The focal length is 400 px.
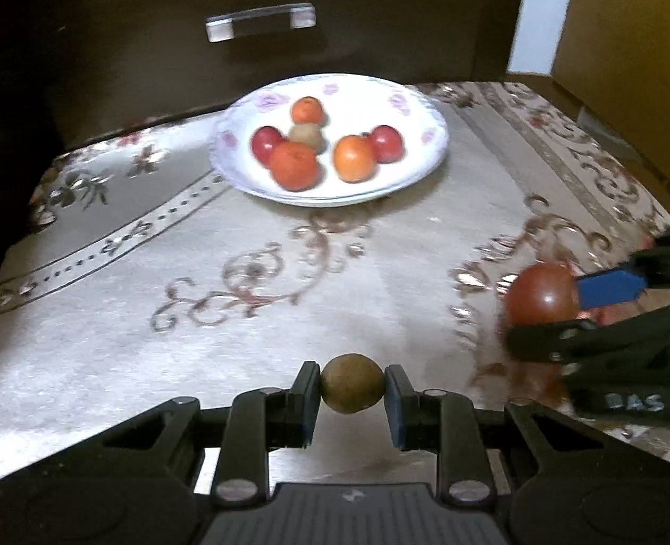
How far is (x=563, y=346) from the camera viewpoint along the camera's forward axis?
13.1cm

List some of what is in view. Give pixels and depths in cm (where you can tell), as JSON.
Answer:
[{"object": "small brown-green fruit", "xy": [351, 382], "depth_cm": 13.8}, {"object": "white floral plate", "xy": [417, 160]}, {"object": "dark red-brown fruit", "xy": [540, 295], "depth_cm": 16.2}]

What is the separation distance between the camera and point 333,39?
32.3cm

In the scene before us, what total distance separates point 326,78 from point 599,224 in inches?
10.49

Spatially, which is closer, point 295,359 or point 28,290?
point 295,359

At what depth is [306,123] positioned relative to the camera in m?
0.288

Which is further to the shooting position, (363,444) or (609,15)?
(609,15)

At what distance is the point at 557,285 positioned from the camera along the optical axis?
16.0 centimetres

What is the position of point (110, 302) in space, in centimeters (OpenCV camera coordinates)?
(-14.4, 1.8, 22.5)

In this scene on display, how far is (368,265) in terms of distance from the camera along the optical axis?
0.790ft

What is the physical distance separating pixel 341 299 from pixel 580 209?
20.2cm

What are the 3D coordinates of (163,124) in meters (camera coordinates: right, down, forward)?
(-0.168, -0.144, 0.343)

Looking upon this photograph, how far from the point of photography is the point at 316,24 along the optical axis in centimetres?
30.8

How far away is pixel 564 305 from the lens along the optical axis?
0.518ft

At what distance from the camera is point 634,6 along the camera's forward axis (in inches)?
18.89

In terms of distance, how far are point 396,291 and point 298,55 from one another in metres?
0.247

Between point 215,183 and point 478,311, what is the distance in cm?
21.4

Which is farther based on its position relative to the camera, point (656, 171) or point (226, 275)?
point (656, 171)
